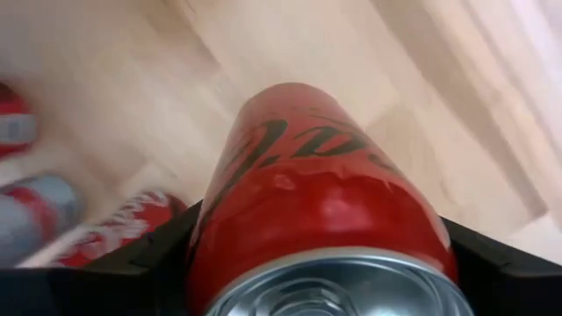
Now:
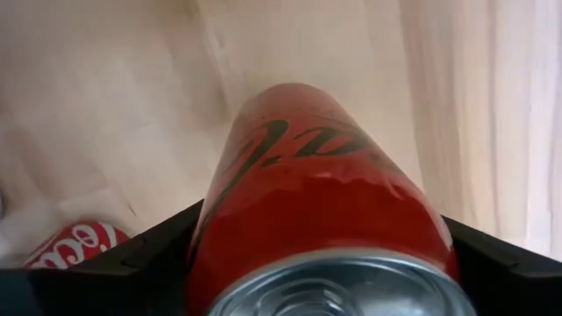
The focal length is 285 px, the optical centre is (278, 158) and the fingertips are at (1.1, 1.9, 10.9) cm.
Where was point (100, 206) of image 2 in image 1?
[149, 180]
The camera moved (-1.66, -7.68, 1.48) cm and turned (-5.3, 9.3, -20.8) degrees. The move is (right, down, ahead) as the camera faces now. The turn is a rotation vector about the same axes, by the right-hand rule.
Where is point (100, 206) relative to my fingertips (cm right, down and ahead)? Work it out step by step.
In image 1: (149, 180)
Lens distortion: small
With the camera's turn undone = (149, 180) rotated by (5.3, -9.3, 20.8) degrees = (94, 94)
Shift in y = 94 - 206 = -112 px
Pixels from centre = 94 - 158 = -64 px
Depth = (focal length * move down - pixels from centre * move ahead) / shift = (285 * (-7.68) - (-64) * 1.48) / (-112) = (-2188.8 - (-94.72)) / (-112) = -2094.08 / (-112) = 18.7 cm
Right of the camera ~ -11.8 cm
Down from the camera ~ 3.2 cm
From the fingertips = (right, down, depth) - fingertips = (-11.8, 3.2, 18.7) - (1.1, 1.9, 10.9) = (-12.9, 1.3, 7.8) cm
Would closing now pinch that exact spot? no
